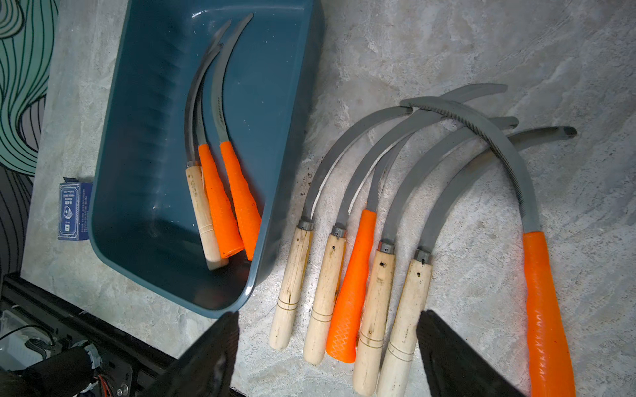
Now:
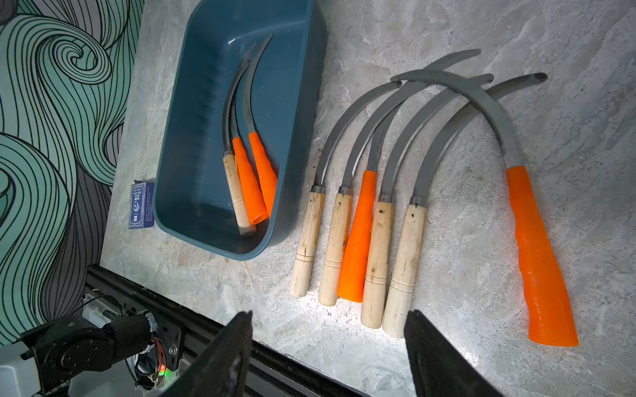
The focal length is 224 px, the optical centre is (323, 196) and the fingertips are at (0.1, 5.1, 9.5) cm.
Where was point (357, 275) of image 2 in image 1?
[350, 333]
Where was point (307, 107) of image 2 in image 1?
[298, 121]
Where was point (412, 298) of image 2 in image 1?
[411, 365]
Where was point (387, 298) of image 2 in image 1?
[383, 364]
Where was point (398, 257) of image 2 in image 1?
[399, 320]
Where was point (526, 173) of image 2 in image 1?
[544, 240]
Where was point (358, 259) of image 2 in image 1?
[352, 314]
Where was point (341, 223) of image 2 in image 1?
[334, 271]
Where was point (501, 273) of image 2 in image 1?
[505, 342]
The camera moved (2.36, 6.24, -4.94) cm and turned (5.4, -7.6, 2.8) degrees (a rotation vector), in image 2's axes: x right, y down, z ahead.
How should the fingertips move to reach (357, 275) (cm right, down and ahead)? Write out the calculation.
Match in image 1: (350, 333)
Lens distortion: small
Corrected for the turn = (350, 333) rotated by (-5.4, 7.6, -2.8) degrees = (392, 366)
Parallax in y = 366 - 275 = 91 px
Pixels from centre = 366 - 196 = 170 px
Depth = (focal length * move down - pixels from centre * move ahead) / parallax = (224 * 6.24 - 170 * (-4.94)) / 91 = (1397.76 - (-839.8)) / 91 = 2237.56 / 91 = 24.6 cm
Right of the camera ≈ 3.8 cm
Down from the camera ≈ 8.1 cm
Offset = (right, down, depth) - fingertips = (3.8, 8.1, 24.6) - (0.1, 5.1, 9.5) = (3.7, 3.0, 15.1) cm
Would the fingertips close on that exact spot? no
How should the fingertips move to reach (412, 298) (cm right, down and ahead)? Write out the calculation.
Match in image 1: (411, 365)
Lens distortion: small
Corrected for the turn = (411, 365) rotated by (-5.4, 7.6, -2.8) degrees = (467, 409)
Parallax in y = 409 - 298 = 111 px
Pixels from centre = 409 - 196 = 213 px
Depth = (focal length * move down - pixels from centre * move ahead) / parallax = (224 * 6.24 - 213 * (-4.94)) / 111 = (1397.76 - (-1052.22)) / 111 = 2449.98 / 111 = 22.1 cm
Right of the camera ≈ 8.7 cm
Down from the camera ≈ 9.4 cm
Offset = (right, down, depth) - fingertips = (8.7, 9.4, 22.1) - (0.1, 5.1, 9.5) = (8.6, 4.3, 12.6) cm
Would the fingertips close on that exact spot? no
